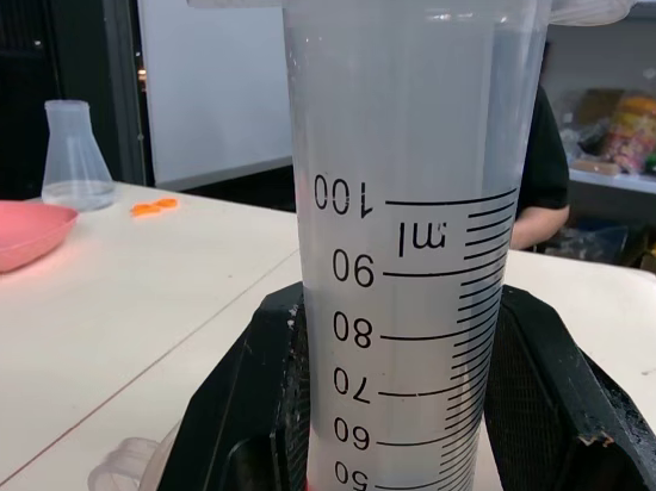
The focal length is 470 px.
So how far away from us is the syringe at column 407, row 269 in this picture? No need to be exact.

7 cm

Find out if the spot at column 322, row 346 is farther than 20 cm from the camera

nope

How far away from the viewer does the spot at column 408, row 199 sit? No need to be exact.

6 cm

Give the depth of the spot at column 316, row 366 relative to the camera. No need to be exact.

8 cm

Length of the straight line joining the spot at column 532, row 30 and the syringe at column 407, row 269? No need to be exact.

4 cm

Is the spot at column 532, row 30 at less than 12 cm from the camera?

yep

